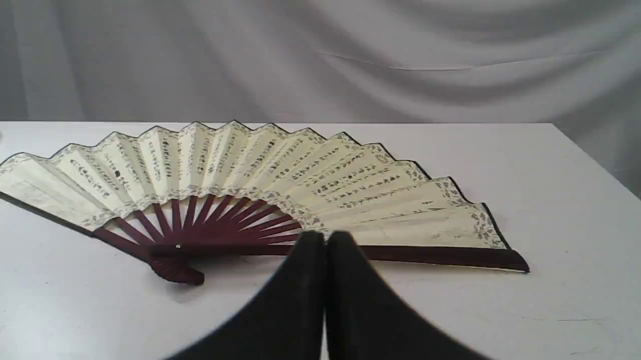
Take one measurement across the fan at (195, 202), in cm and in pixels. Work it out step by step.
Physical size ≈ 47.7 cm
Endpoints: (27, 209), (461, 193)
Size in the image = √((461 - 27)² + (209 - 193)²) = 434 px
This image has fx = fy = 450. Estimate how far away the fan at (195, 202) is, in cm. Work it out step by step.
Distance = focal length × physical size / size in the image = 450 × 47.7 / 434 = 49.5 cm
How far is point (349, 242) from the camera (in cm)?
10.6
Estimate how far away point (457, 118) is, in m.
1.505
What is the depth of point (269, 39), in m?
1.384
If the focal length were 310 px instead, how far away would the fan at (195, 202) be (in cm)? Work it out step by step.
Distance = focal length × physical size / size in the image = 310 × 47.7 / 434 = 34.1 cm
